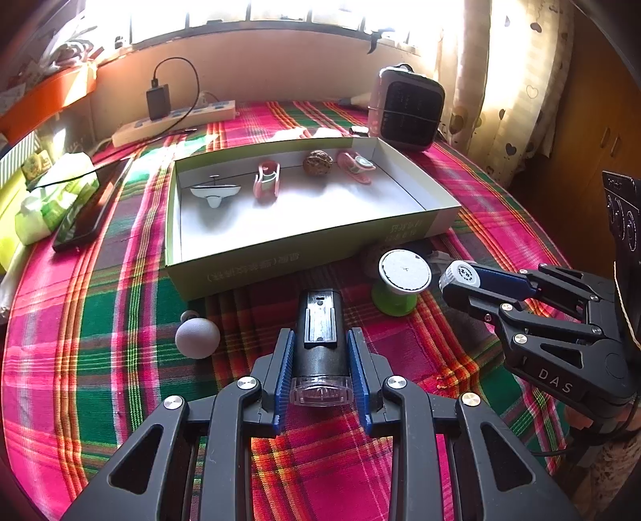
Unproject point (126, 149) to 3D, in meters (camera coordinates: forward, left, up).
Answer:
(0.296, 0.344, 0.219)

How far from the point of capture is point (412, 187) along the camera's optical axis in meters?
0.250

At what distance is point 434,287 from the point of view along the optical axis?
0.180 metres

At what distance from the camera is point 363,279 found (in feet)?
0.576

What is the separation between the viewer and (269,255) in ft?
0.471

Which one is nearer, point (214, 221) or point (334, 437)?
point (334, 437)

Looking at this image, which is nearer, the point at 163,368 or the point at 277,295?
the point at 163,368

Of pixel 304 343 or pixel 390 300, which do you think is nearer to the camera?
pixel 304 343

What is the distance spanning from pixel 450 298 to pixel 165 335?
18.6 cm

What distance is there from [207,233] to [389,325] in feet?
0.502

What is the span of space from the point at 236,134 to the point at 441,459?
42.9cm

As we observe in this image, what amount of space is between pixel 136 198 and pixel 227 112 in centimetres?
25.7

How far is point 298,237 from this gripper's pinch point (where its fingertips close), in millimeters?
58

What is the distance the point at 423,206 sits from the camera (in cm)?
24.4

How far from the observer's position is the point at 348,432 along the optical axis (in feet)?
0.362

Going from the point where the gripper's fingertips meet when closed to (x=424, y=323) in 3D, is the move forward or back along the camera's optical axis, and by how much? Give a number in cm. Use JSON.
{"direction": "forward", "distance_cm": 2.8}

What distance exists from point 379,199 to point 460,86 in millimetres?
424

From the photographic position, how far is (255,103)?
0.454 metres

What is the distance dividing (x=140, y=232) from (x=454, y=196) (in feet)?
1.183

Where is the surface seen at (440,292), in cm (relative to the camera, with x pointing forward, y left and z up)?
(17.7, -9.4, -1.6)

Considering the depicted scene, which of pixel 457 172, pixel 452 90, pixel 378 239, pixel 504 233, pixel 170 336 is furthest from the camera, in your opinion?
pixel 452 90

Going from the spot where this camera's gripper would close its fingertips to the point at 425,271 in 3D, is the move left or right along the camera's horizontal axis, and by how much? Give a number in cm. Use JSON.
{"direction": "right", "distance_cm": 6.6}

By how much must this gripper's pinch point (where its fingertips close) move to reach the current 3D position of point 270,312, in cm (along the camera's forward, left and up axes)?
(2.0, 3.1, 0.9)

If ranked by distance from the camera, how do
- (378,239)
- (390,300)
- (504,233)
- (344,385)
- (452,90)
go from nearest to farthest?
(344,385) < (390,300) < (378,239) < (504,233) < (452,90)

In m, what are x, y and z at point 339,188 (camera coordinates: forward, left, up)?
(0.244, -0.019, 0.086)

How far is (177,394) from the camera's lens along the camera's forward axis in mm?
110

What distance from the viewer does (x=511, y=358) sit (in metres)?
0.088
